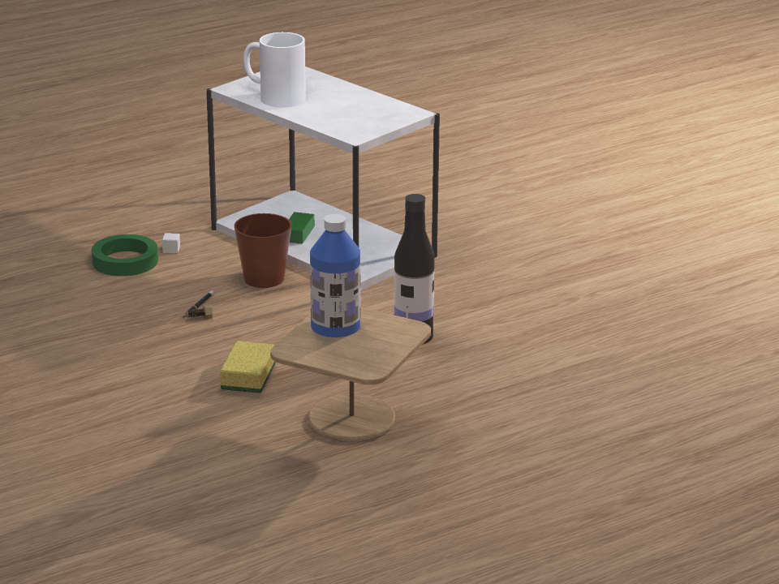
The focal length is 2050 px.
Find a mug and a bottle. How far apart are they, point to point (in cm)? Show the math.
Mug: pixel (279, 69), depth ≈ 324.0 cm
Bottle: pixel (415, 267), depth ≈ 303.2 cm
Offset in the image plane ≈ 38.1 cm
Depth offset = 324.0 − 303.2 = 20.8 cm
Straight-line distance = √(offset in the image plane² + depth offset²) = √(38.1² + 20.8²) = 43.4 cm
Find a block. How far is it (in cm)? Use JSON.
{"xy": [301, 226], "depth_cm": 337.4}
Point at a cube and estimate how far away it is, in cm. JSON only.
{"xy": [171, 243], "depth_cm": 335.9}
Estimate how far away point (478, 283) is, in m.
3.28
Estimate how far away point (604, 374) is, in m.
3.02
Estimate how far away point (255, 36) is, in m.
4.29
